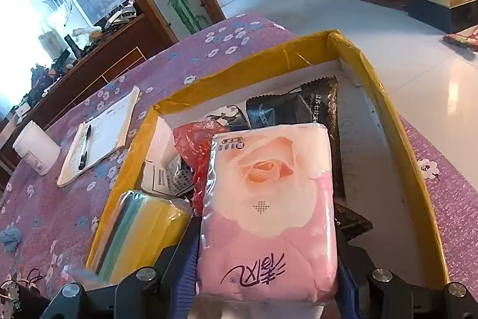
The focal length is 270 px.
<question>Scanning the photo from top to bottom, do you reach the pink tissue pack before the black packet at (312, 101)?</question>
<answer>no</answer>
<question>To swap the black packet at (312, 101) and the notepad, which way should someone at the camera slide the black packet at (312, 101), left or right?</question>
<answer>left</answer>
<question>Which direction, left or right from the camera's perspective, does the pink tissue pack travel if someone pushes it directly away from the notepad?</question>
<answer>right</answer>
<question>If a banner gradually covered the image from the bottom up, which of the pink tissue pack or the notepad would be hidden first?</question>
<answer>the pink tissue pack</answer>
